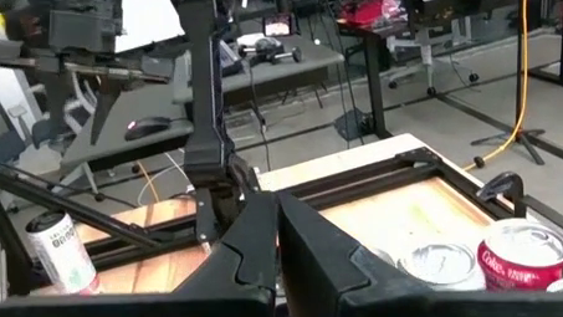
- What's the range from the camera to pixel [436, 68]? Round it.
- Approx. 352 cm
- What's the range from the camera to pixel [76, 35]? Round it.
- Approx. 36 cm
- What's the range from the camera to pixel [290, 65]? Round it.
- Approx. 107 cm
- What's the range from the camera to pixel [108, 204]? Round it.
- Approx. 265 cm
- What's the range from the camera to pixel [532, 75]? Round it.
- Approx. 317 cm
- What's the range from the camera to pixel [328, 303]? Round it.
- Approx. 6 cm
